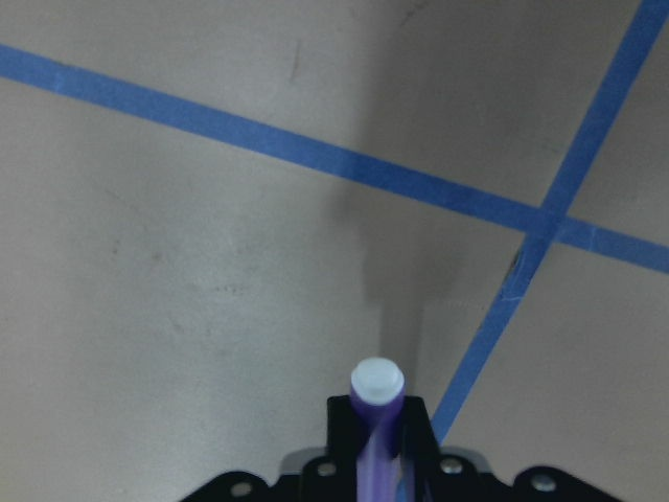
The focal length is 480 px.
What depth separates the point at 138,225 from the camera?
0.577 feet

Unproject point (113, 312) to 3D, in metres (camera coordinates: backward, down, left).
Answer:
(-0.192, 0.023, 0.088)

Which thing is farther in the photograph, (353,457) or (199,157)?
(199,157)

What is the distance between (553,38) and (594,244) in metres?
0.076

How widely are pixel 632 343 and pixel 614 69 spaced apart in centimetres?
11.1

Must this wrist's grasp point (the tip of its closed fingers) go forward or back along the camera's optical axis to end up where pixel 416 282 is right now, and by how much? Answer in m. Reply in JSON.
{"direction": "forward", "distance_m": 0.026}

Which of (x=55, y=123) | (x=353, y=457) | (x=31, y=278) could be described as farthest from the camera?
(x=31, y=278)

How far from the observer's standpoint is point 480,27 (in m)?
0.148

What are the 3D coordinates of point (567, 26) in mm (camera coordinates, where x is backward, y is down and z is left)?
(-148, -69, -70)

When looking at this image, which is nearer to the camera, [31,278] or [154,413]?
[31,278]

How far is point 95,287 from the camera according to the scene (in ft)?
0.612

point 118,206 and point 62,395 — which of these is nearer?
point 118,206

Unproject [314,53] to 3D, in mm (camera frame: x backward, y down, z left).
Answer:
(-151, -62, 7)

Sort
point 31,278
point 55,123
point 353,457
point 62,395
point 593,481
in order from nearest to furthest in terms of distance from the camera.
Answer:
point 353,457, point 55,123, point 31,278, point 62,395, point 593,481

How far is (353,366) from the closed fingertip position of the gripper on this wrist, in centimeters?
4.5

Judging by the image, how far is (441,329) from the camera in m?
0.196

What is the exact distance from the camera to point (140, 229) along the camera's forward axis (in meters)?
0.176

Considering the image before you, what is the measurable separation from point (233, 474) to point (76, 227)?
0.115 m

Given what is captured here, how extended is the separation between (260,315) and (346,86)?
0.093m

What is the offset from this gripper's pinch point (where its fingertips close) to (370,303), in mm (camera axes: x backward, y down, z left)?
(-30, -37, -1)

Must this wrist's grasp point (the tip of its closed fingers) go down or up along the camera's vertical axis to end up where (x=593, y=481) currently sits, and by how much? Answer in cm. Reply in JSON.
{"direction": "down", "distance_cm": 5.4}

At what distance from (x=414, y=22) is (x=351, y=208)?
0.063 m

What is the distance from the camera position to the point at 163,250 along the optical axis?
0.591ft

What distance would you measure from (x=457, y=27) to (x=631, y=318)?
13.4 cm

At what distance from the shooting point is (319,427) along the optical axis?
8.59 inches

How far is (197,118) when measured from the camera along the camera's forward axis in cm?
16.0

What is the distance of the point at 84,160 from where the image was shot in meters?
0.165
